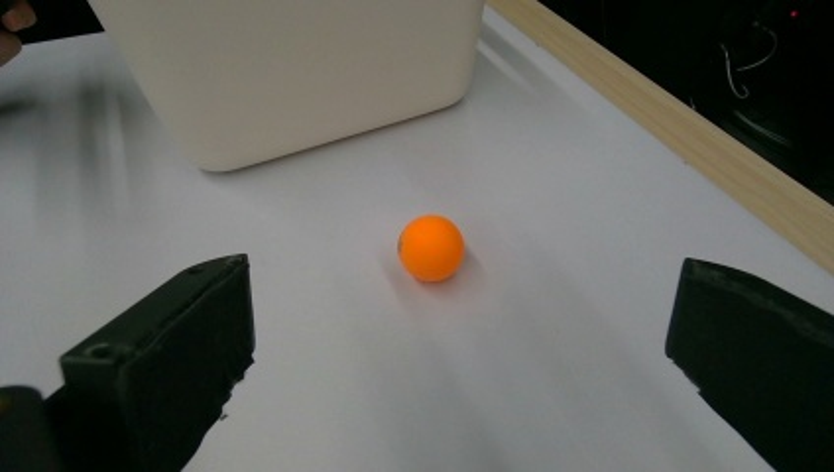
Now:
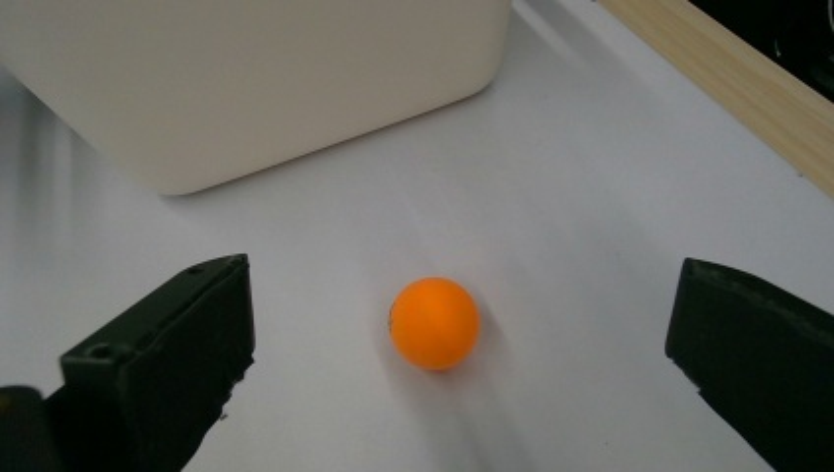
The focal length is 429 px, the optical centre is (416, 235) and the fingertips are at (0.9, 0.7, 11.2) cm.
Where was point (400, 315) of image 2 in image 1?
[408, 239]
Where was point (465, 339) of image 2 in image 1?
[454, 255]
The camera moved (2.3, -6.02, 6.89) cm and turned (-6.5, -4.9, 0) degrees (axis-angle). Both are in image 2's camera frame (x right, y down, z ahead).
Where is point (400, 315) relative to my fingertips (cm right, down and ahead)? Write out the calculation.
Same point in image 1: (408, 239)
Lens distortion: small
Corrected for the turn = (408, 239) rotated by (6.5, 4.9, 0) degrees = (445, 190)
Parallax in y = 190 - 315 = -125 px
Pixels from centre = 190 - 235 = -45 px
Depth = (focal length · move down - pixels from centre · move ahead) / parallax = (429 · (-6.02) - (-45) · 6.89) / (-125) = (-2582.58 - (-310.05)) / (-125) = -2272.53 / (-125) = 18.2 cm
Right of the camera = (x - centre x) · depth / focal length = (400 - 416) · 18.2 / 429 = -0.7 cm
Down from the camera = (y - centre y) · depth / focal length = (315 - 235) · 18.2 / 429 = 3.4 cm
Offset = (right, down, depth) - fingertips = (-0.7, 3.4, 18.2) - (0.9, 0.7, 11.2) = (-1.6, 2.7, 7.0) cm
Would closing now pinch that exact spot? no
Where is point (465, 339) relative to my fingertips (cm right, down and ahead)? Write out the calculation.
Same point in image 1: (454, 255)
Lens distortion: small
Corrected for the turn = (454, 255) rotated by (6.5, 4.9, 0) degrees = (491, 206)
Parallax in y = 206 - 339 = -133 px
Pixels from centre = 206 - 235 = -29 px
Depth = (focal length · move down - pixels from centre · move ahead) / parallax = (429 · (-6.02) - (-29) · 6.89) / (-133) = (-2582.58 - (-199.81)) / (-133) = -2382.77 / (-133) = 17.9 cm
Right of the camera = (x - centre x) · depth / focal length = (465 - 416) · 17.9 / 429 = 2.0 cm
Down from the camera = (y - centre y) · depth / focal length = (339 - 235) · 17.9 / 429 = 4.3 cm
Offset = (right, down, depth) - fingertips = (2.0, 4.3, 17.9) - (0.9, 0.7, 11.2) = (1.1, 3.6, 6.7) cm
Would closing now pinch that exact spot? no
